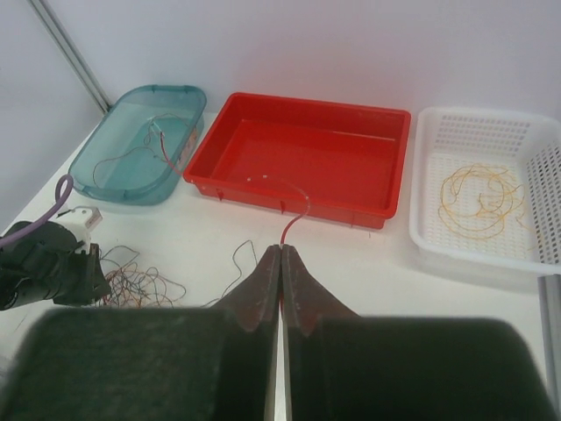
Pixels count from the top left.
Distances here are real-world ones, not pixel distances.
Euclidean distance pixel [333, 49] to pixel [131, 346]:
76.4 centimetres
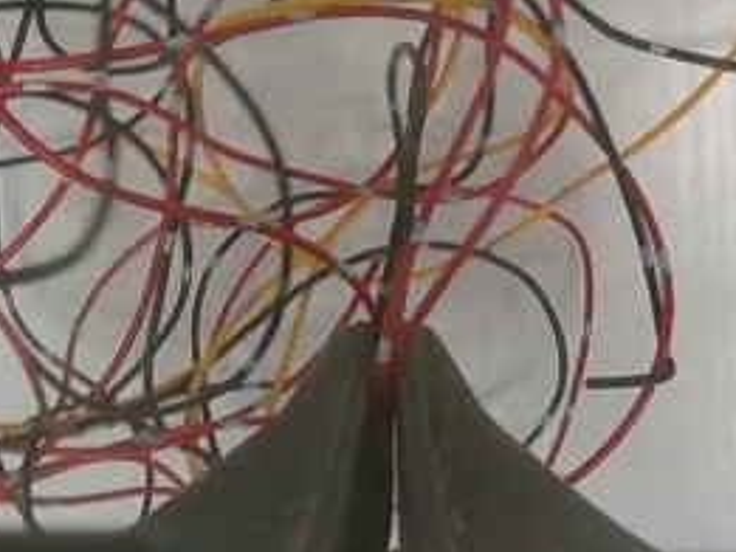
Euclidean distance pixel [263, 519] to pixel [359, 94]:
14.6 centimetres
